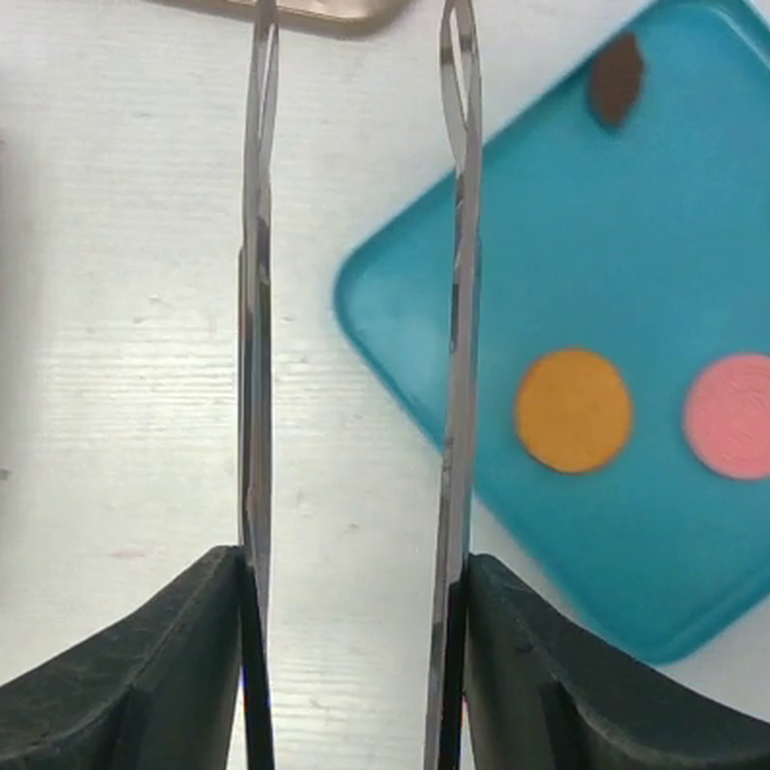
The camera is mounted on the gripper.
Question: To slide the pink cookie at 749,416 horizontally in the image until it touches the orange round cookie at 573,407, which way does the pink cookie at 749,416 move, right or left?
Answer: left

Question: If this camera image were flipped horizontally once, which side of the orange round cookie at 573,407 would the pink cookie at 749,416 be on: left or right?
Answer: left

